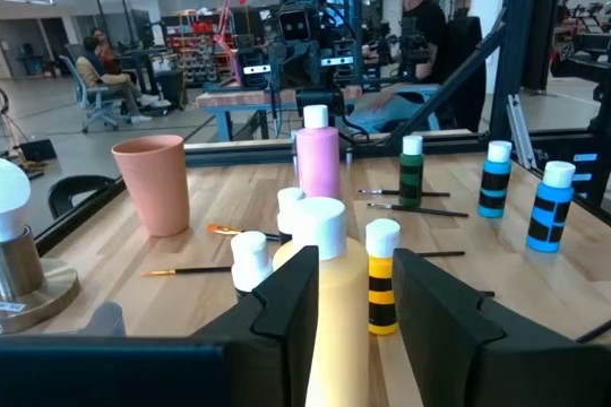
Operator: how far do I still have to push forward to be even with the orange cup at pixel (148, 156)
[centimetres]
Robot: 33.0 centimeters
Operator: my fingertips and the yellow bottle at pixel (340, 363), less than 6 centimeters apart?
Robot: no
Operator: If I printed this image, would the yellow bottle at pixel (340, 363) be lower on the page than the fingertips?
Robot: yes
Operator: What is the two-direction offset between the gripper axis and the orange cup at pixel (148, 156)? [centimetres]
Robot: left 21.9 centimeters and down 3.6 centimeters
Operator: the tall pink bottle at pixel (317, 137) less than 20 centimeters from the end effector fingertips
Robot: no
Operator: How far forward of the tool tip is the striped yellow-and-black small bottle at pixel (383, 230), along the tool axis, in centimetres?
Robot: 16.4 centimeters
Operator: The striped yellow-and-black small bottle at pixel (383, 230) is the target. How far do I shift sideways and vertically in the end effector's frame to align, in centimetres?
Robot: right 3.5 centimeters and down 5.8 centimeters
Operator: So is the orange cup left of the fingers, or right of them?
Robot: left
